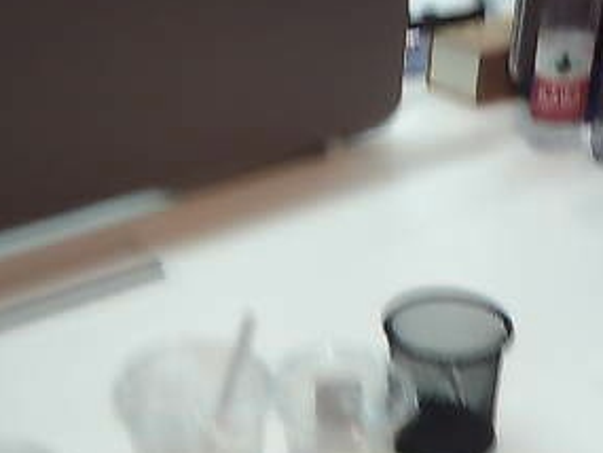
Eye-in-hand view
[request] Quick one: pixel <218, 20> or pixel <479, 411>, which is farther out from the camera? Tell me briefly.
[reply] The farther one is pixel <218, 20>.
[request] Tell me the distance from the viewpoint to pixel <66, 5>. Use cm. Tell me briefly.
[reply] Somewhere near 94.4 centimeters.
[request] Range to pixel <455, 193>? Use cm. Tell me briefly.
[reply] I'd estimate 115.1 centimeters.
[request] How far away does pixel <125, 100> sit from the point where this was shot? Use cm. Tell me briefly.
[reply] Close to 102.6 centimeters.
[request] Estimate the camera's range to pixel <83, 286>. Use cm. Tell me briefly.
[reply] About 95.4 centimeters from the camera.
